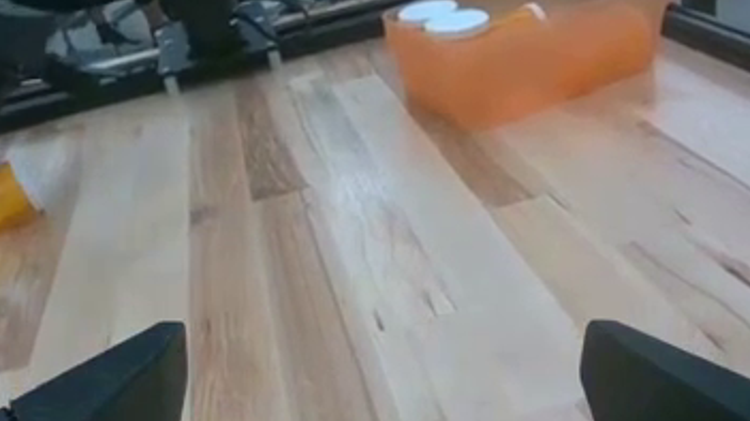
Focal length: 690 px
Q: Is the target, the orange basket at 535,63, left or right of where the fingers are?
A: Confirmed: right.
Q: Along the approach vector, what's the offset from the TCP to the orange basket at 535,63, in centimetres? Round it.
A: 40 cm more.
